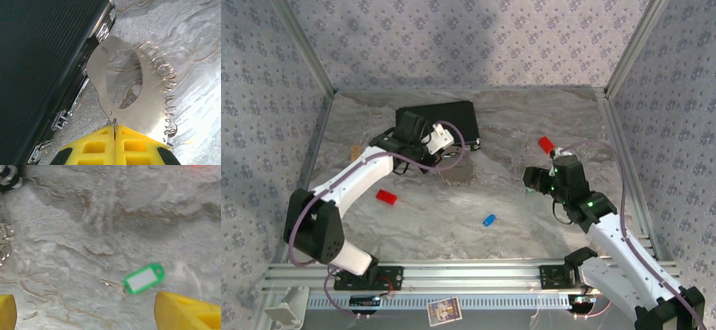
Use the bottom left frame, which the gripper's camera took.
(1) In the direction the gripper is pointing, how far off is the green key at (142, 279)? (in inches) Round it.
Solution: 5
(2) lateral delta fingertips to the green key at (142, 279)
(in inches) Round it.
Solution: right by 3
